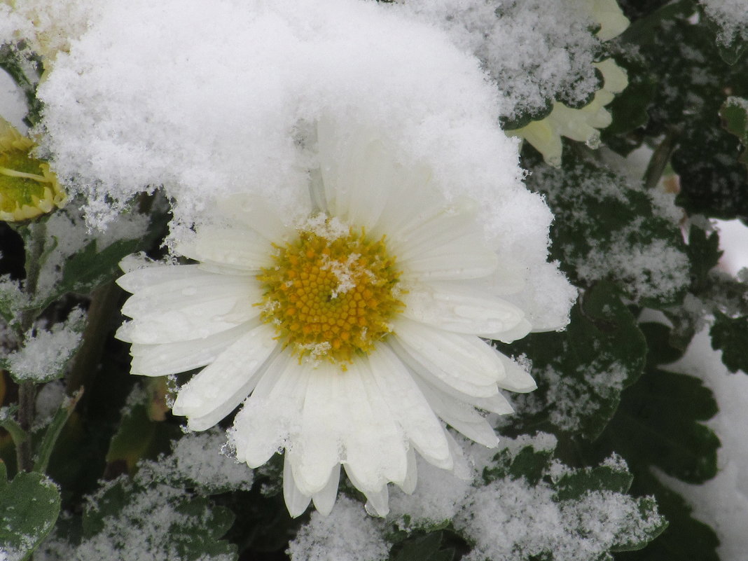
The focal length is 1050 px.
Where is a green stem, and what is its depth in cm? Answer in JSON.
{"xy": [24, 327], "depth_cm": 13.3}
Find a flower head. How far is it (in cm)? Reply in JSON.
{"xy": [336, 325], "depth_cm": 13.2}
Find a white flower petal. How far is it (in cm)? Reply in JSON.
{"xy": [190, 309], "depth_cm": 12.1}
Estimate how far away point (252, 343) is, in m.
0.13
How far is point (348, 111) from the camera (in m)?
0.12
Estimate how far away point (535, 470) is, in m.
0.14
